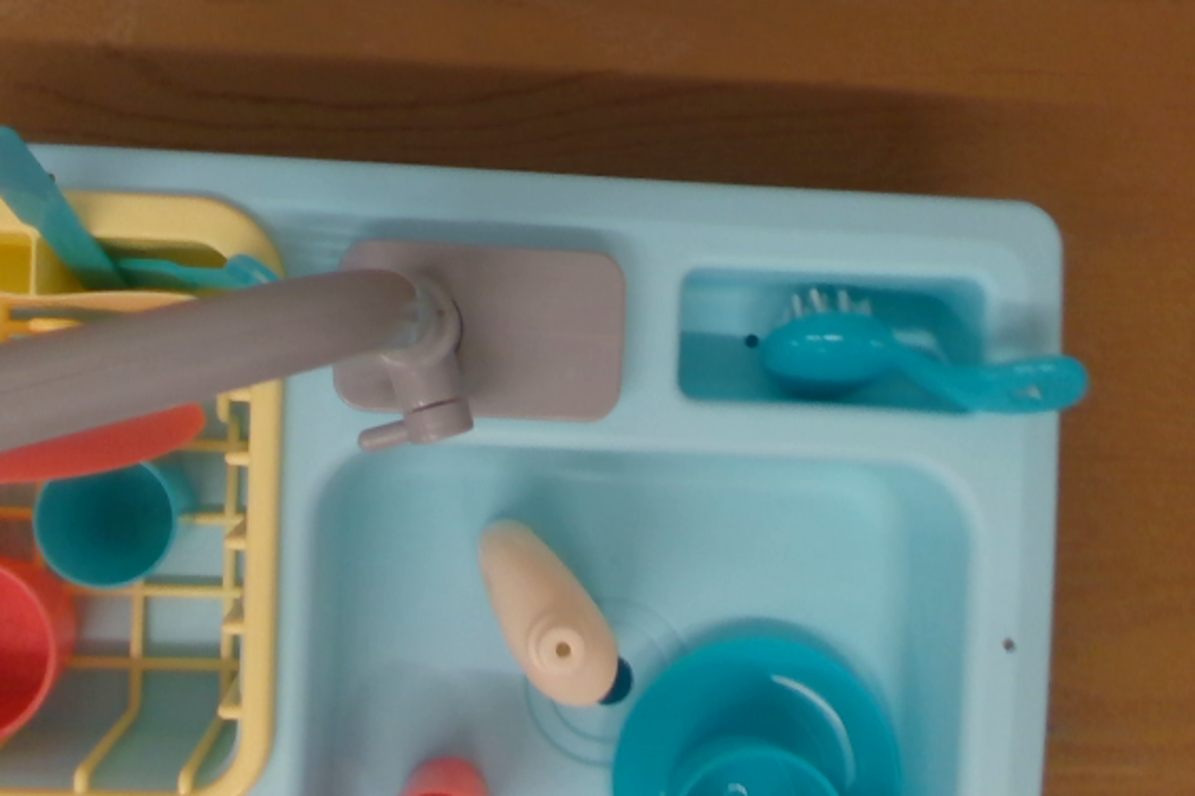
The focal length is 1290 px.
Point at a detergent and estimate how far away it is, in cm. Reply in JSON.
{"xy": [542, 610], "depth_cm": 36.5}
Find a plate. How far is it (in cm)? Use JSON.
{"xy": [663, 731], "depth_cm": 43.5}
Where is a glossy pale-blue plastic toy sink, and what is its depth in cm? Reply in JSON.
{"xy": [994, 538], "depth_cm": 39.0}
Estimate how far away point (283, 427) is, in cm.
38.6
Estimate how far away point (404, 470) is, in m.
0.449
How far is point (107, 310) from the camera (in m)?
0.407
